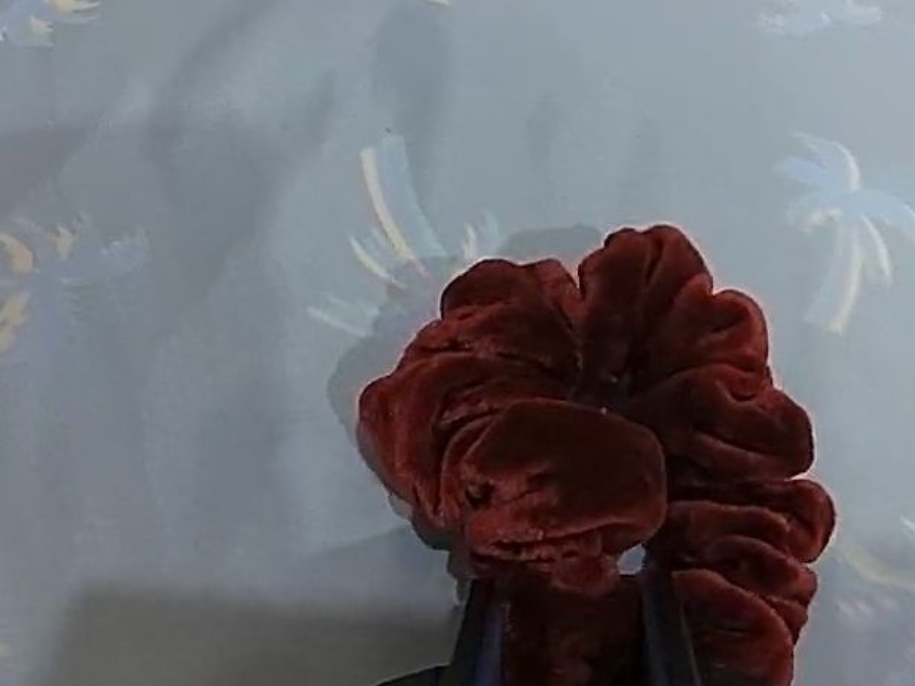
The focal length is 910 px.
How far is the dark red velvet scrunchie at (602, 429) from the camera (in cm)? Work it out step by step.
Actual span ≈ 5.4 cm
Opposite edges: (461, 566), (788, 394)
Apparent span = √((788 − 461)² + (566 − 394)²) = 369 px
Depth = focal length × actual span / apparent span = 910 × 5.4 / 369 = 13.3 cm
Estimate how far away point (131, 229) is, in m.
0.154
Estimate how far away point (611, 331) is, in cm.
13.7
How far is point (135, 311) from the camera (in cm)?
14.7
